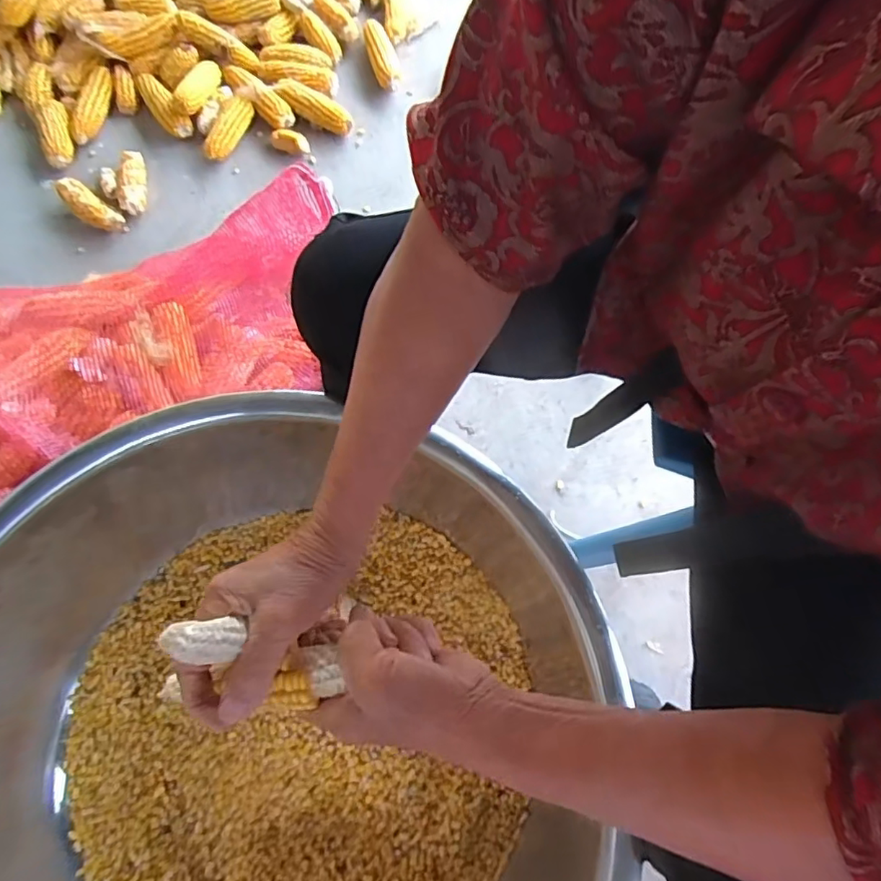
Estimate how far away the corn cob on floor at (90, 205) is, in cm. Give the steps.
Edge pixels: (57, 180), (122, 232)
True span ≈ 13.7 cm
Span in pixels = √((122 - 57)² + (232 - 180)²) = 83 px
Focal length ≈ 570 px
Distance from the camera = focal length × true span / span in pixels = 570 × 13.7 / 83 = 94.1 cm
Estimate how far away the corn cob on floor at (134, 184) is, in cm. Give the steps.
Edge pixels: (132, 150), (132, 217)
True span ≈ 11.2 cm
Span in pixels = 217 - 150 = 67 px
Distance from the camera = focal length × true span / span in pixels = 570 × 11.2 / 67 = 95.3 cm
